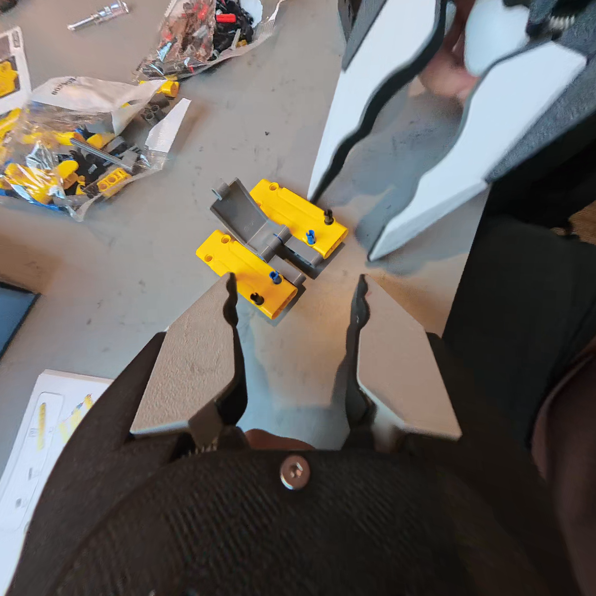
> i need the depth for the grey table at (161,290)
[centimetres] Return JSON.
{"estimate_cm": 17.0}
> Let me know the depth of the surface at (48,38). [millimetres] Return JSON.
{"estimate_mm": 247}
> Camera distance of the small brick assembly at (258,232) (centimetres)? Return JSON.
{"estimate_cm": 15.9}
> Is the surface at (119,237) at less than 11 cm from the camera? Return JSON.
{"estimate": false}
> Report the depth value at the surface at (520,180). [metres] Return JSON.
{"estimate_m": 0.576}
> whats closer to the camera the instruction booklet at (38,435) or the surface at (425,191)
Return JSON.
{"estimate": "surface at (425,191)"}
